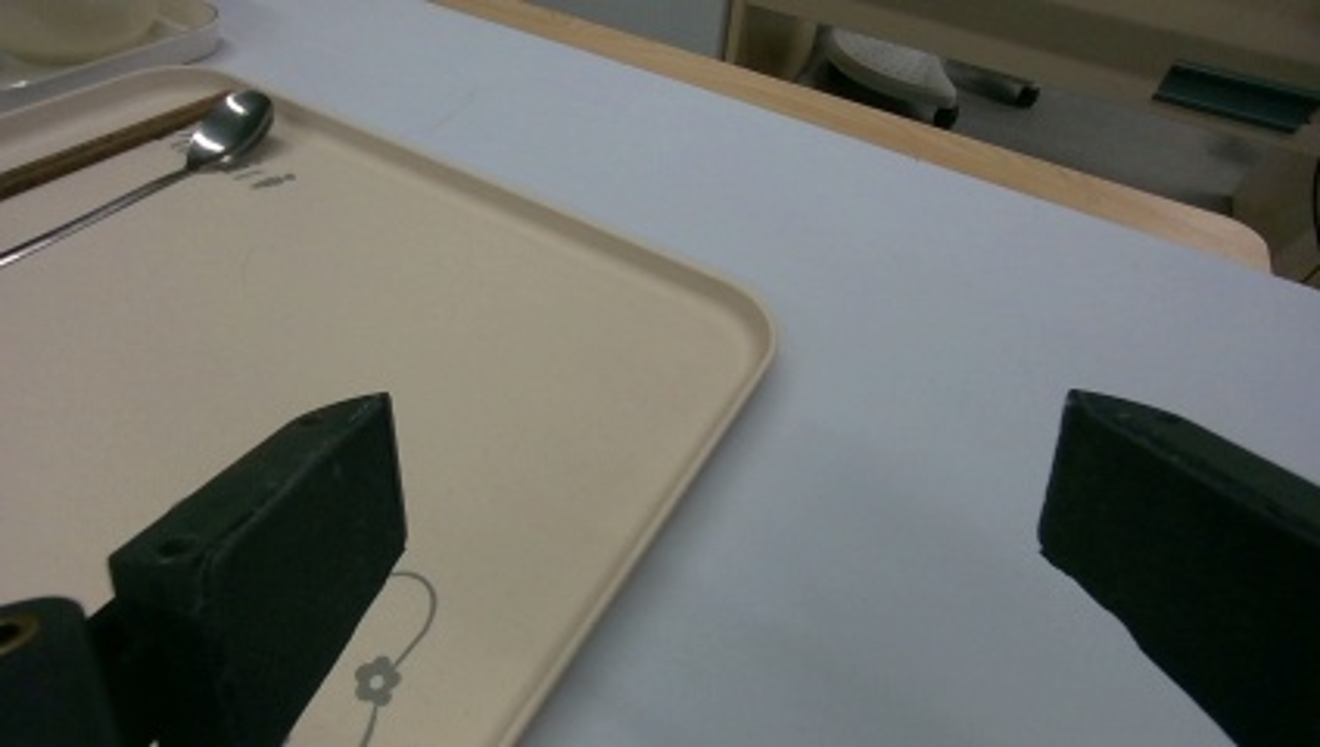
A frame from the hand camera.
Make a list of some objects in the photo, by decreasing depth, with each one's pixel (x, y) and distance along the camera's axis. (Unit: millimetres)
1. office chair: [888, 70], 1645 mm
2. metal spoon: [238, 122], 324 mm
3. brown chopstick: [101, 147], 321 mm
4. beige tray: [558, 384], 245 mm

